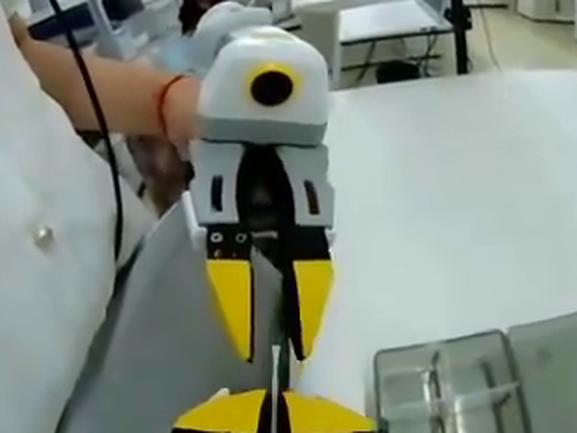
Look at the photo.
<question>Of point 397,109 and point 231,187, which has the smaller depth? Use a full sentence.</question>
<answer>In this photo, of point 397,109 and point 231,187, the one closer to the camera is point 231,187.</answer>
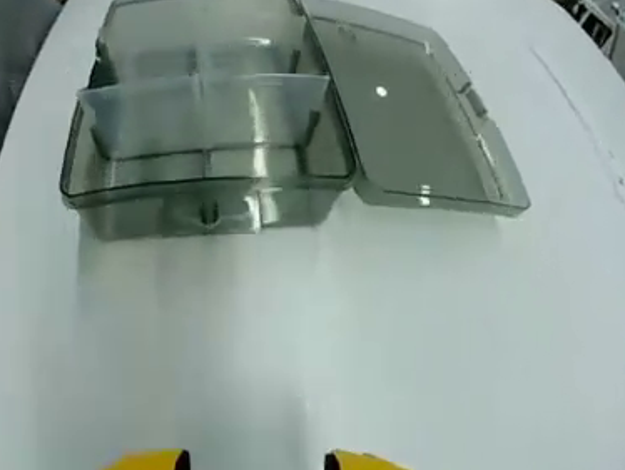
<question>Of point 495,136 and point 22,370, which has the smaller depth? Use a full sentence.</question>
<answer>In this photo, of point 495,136 and point 22,370, the one closer to the camera is point 22,370.</answer>
